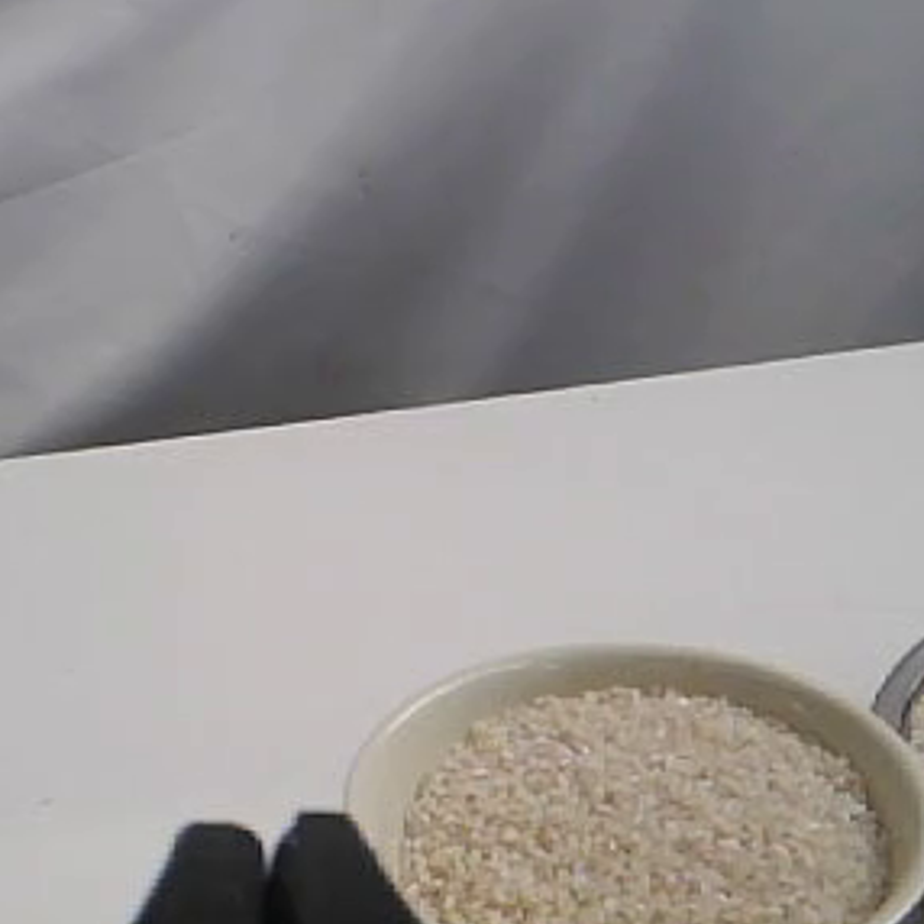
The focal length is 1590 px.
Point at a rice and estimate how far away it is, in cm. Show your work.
Pixel: (631, 835)
Endpoints: (405, 833), (880, 833)
Size in pixels = 880 − 405 = 475 px
Real size ≈ 10.4 cm
Distance = focal length × real size / size in pixels = 1590 × 10.4 / 475 = 34.8 cm
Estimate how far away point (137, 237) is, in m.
0.83
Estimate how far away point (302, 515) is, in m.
0.60
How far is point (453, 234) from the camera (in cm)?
87.2
